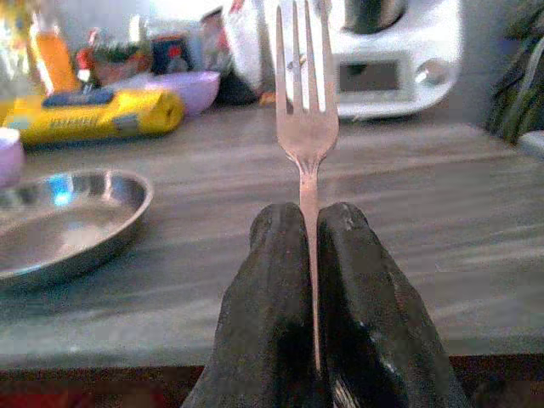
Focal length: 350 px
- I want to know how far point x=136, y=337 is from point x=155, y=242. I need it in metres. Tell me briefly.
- ~0.090 m
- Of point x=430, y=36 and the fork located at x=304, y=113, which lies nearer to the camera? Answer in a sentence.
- That would be the fork located at x=304, y=113.
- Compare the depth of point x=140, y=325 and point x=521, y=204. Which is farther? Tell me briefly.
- Farther: point x=521, y=204
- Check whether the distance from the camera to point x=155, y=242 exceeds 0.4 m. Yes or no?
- No.
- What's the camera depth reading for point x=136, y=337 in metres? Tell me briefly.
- 0.185 m or so.
